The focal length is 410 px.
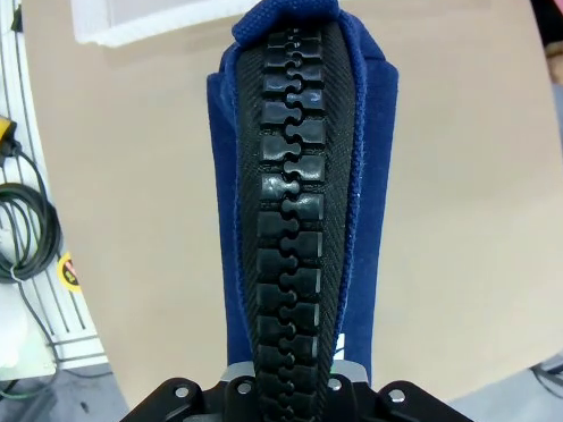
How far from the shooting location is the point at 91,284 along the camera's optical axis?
416mm

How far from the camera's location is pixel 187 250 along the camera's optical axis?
41.9 cm

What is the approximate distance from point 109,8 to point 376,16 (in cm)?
28.1

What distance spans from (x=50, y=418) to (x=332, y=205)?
1.772m

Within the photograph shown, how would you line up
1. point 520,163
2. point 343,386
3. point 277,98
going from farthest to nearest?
point 520,163 → point 343,386 → point 277,98

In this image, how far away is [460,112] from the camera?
0.417 m

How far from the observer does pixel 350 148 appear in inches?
3.26

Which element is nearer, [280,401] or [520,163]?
[280,401]

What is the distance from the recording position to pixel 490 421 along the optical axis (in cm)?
156.8

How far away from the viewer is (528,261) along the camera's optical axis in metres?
0.450

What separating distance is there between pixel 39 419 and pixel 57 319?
1051mm

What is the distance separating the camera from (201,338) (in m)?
0.434

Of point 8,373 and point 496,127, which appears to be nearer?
point 496,127

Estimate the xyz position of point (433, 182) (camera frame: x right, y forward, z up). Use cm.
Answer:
(16.3, 42.6, 3.2)

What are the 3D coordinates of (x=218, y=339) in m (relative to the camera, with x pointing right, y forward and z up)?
(-0.070, 0.436, -0.141)

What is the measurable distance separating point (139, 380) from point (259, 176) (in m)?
0.444

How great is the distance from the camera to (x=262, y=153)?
78 mm

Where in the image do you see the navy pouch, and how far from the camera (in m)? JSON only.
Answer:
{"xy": [299, 172], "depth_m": 0.077}
